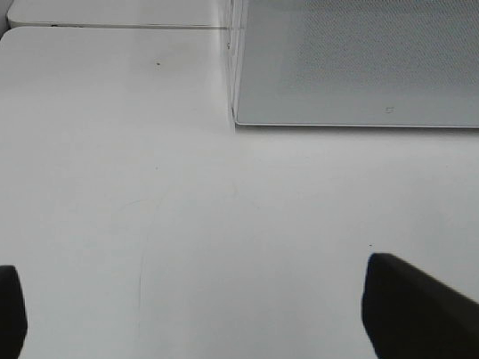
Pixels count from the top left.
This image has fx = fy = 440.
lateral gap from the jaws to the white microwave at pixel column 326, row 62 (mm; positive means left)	-145
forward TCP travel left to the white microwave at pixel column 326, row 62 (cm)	38.4
